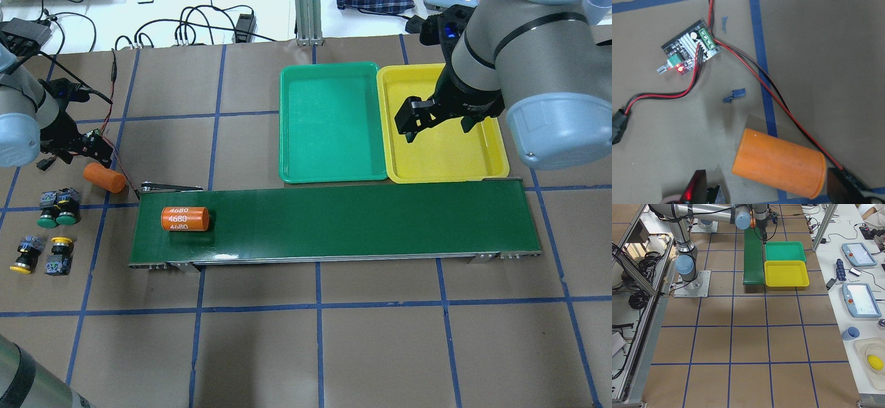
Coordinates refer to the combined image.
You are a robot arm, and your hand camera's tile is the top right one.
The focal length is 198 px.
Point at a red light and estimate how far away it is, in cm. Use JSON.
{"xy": [680, 68], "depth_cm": 20.6}
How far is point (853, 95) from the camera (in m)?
0.208
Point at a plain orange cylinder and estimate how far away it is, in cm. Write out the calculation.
Location: (778, 163)
Edge pixels: (774, 187), (788, 142)
Size in the image = sqrt((788 - 774)**2 + (187 - 142)**2) = 47 px
Physical size ~ 4.4 cm
Distance = focal length * physical size / size in the image = 198 * 4.4 / 47 = 18.5 cm
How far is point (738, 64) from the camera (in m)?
0.207
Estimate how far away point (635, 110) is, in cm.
21.7
